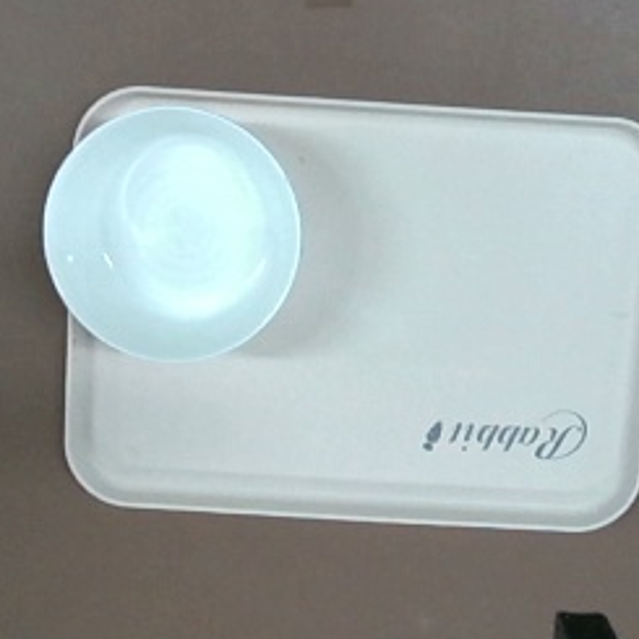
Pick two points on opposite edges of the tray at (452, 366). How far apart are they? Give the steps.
True size ≈ 22.0 cm
Edge pixels: (354, 520), (379, 106)
Size in pixels = √((379 − 354)² + (520 − 106)²) = 415 px
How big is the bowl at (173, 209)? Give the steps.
True size ≈ 12.1 cm
Edge pixels: (172, 108), (172, 361)
Size in pixels = 361 − 108 = 253 px
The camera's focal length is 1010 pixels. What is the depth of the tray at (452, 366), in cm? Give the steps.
Depth = focal length × true size / size in pixels = 1010 × 22.0 / 415 = 53.5 cm
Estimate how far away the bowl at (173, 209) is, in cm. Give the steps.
Depth = focal length × true size / size in pixels = 1010 × 12.1 / 253 = 48.3 cm
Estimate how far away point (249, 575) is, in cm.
54.9
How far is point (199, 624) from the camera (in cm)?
55.2
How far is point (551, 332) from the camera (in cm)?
53.2
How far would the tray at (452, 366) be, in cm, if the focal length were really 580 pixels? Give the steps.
Depth = focal length × true size / size in pixels = 580 × 22.0 / 415 = 30.7 cm
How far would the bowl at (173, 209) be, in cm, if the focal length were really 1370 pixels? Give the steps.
Depth = focal length × true size / size in pixels = 1370 × 12.1 / 253 = 65.5 cm
